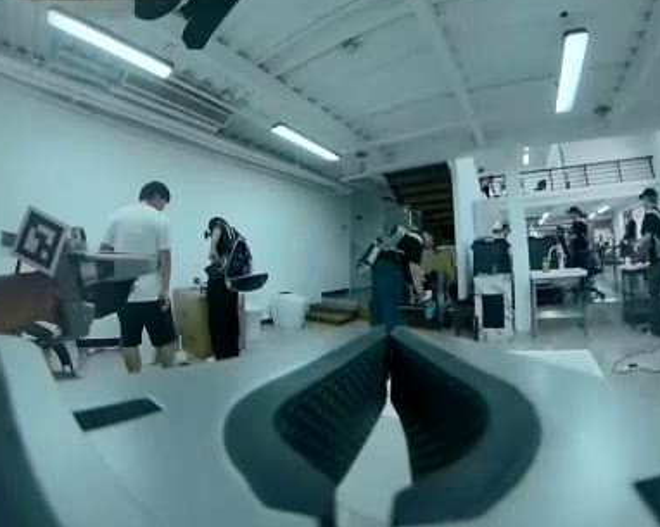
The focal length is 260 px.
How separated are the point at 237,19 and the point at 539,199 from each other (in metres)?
4.825

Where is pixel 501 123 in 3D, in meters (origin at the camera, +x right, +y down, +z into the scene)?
(2.316, -1.855, 2.684)

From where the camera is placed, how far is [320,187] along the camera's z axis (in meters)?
5.221

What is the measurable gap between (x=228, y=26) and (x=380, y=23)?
50.76 inches

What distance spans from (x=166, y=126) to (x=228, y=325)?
233.7 centimetres

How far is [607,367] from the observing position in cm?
158.2

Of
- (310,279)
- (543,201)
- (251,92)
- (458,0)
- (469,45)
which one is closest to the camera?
(458,0)

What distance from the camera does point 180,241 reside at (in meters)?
3.439

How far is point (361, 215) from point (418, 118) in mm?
2841

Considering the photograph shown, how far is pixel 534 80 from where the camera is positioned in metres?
1.703

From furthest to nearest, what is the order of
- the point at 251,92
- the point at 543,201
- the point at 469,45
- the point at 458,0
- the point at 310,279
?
the point at 310,279, the point at 543,201, the point at 251,92, the point at 469,45, the point at 458,0

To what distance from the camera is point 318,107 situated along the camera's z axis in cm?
281.9

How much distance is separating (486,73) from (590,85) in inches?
52.35

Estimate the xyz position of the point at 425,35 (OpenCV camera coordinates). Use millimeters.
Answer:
(705, -1841, 1495)

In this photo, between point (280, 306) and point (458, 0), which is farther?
point (280, 306)

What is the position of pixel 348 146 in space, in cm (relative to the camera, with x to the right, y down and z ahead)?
(22.2, -173.2, 361.8)

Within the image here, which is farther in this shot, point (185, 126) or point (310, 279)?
point (310, 279)

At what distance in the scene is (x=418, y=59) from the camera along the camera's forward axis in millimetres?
1801

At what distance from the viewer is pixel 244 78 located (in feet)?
6.856

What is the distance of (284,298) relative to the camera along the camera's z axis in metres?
4.337

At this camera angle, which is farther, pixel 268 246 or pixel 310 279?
pixel 310 279

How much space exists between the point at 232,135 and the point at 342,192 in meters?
2.524

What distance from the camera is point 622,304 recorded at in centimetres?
217.5
